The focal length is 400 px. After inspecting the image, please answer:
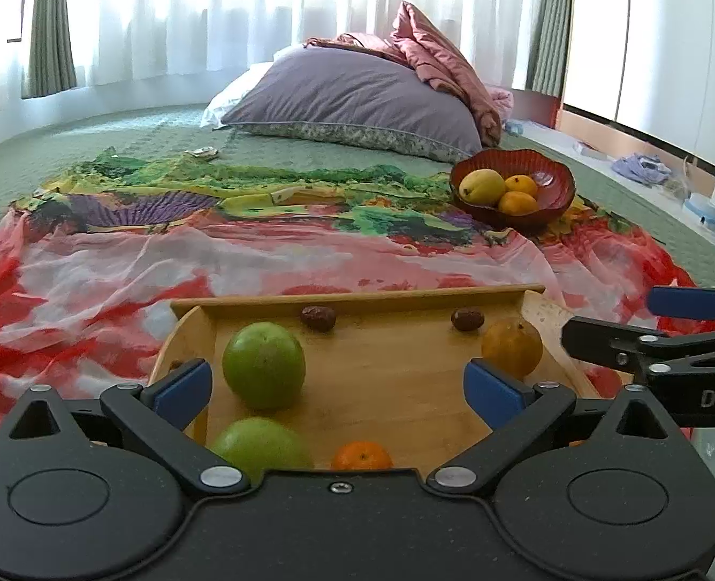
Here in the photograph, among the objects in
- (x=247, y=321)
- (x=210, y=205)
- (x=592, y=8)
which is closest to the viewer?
(x=247, y=321)

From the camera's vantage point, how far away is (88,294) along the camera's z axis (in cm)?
34.4

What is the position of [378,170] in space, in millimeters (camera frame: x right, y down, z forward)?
(41, -226, 729)

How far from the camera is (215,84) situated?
139.9cm

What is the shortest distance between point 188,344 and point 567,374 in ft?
1.04

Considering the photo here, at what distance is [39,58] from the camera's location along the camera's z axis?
3.111 feet

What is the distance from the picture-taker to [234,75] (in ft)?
4.56

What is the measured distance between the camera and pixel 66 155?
0.81 metres

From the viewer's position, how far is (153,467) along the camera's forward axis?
5.9 cm

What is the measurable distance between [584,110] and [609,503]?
1.80 metres

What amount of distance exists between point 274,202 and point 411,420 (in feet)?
1.33

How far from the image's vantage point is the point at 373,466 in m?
0.21

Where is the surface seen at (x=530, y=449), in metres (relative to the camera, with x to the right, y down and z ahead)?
(0.035, 0.032, 0.070)

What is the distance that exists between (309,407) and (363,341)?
85 mm

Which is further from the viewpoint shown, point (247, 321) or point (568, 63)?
point (568, 63)

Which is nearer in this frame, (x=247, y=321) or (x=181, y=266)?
(x=247, y=321)

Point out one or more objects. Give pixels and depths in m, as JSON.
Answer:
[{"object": "smooth bamboo tray", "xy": [535, 310], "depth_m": 0.376}]

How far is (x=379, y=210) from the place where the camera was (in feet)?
1.87
